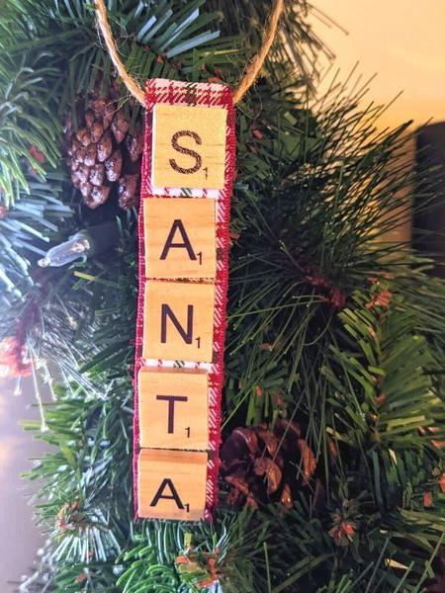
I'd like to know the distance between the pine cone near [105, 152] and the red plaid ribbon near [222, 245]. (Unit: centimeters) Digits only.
3.9
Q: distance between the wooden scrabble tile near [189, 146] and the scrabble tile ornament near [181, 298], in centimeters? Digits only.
3.8
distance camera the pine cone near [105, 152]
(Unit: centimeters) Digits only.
22.1
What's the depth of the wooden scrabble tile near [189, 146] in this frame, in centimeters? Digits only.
21.2
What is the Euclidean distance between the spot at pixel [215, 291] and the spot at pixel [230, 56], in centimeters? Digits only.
6.1
